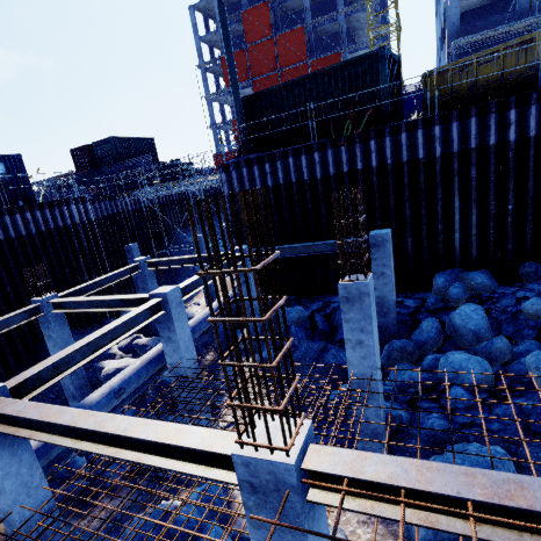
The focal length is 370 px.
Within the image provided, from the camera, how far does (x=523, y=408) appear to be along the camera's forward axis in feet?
29.3

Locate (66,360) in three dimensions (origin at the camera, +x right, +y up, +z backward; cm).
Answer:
(-399, -176, -681)

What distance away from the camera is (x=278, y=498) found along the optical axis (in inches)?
127

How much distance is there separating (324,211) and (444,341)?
20.8ft

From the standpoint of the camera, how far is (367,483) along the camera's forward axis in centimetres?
317

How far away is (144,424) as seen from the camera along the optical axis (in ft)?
13.6

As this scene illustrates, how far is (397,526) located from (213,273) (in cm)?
724

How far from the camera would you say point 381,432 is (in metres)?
8.37

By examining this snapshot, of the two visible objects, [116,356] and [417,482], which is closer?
[417,482]

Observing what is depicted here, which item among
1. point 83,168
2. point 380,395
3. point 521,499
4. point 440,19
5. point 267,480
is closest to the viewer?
point 521,499

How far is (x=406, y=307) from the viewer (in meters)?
13.8

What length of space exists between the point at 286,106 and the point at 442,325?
34.3 ft

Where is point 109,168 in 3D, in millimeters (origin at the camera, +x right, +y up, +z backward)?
(-14255, 8880, -32236)

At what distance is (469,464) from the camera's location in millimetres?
7304

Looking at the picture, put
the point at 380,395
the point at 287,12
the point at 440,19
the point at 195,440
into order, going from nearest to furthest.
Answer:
the point at 195,440, the point at 380,395, the point at 440,19, the point at 287,12

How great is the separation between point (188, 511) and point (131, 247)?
17559 millimetres

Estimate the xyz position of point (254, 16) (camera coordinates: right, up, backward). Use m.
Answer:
(-2.28, 32.06, -49.66)

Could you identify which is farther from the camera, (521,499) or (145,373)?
(145,373)

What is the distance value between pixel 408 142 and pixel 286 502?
42.2ft

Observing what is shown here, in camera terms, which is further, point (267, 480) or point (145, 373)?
point (145, 373)

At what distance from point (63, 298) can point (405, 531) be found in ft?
36.2

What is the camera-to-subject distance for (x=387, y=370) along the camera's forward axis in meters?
11.9

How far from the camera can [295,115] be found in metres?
15.9
